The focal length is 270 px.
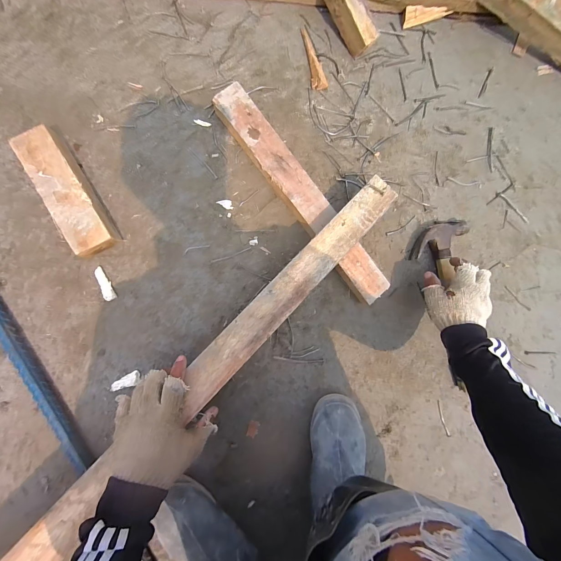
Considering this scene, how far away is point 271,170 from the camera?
0.482 m

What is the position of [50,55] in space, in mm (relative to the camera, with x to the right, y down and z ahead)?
(-409, -401, 482)

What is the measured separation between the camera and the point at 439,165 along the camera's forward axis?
1.868 feet

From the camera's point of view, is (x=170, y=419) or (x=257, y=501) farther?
(x=257, y=501)

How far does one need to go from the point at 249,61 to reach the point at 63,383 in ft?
2.232

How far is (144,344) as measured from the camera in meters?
0.486

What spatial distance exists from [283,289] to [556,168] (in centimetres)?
69.0

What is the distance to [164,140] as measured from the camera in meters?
0.500

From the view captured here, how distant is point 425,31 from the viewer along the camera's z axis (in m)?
0.582

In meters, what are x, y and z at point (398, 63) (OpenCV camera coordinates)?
(0.247, -0.455, 0.567)

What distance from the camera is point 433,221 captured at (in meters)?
0.564

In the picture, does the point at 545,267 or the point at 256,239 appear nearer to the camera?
the point at 256,239

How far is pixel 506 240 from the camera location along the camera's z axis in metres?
0.575

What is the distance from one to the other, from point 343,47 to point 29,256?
71.6cm

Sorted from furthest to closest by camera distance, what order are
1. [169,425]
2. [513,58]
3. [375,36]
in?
[513,58]
[375,36]
[169,425]

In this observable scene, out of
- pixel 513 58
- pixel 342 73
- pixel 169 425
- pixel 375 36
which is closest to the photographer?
pixel 169 425

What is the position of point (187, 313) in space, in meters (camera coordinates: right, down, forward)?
(-0.170, 0.061, 0.496)

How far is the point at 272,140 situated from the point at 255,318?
1.036 feet

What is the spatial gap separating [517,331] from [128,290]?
0.790 meters

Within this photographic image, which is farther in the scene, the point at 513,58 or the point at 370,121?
the point at 513,58

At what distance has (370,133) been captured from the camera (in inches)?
21.73

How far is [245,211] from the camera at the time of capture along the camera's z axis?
0.510m

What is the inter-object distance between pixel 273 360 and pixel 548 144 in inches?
30.26
